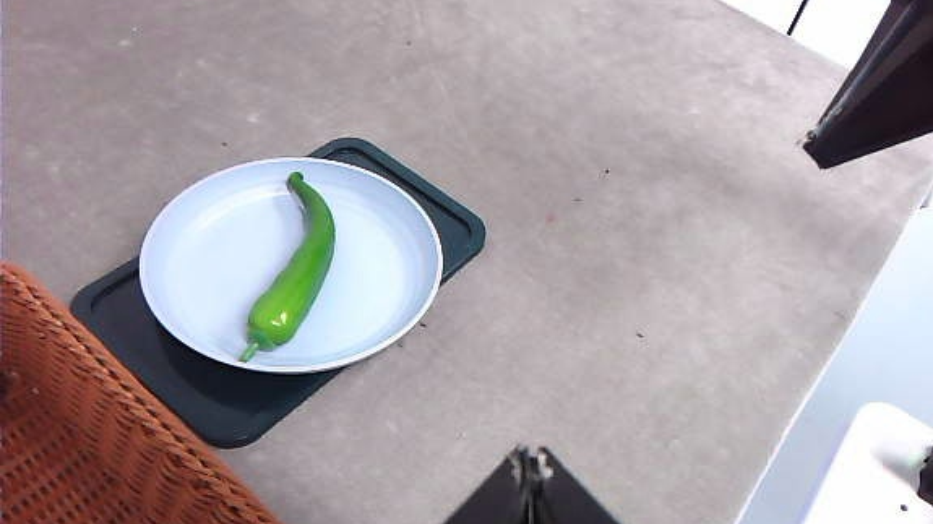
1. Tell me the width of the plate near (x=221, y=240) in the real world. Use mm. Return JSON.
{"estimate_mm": 200}
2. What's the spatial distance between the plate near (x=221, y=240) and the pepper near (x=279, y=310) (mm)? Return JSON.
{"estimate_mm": 98}
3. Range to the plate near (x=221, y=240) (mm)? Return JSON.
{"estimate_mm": 544}
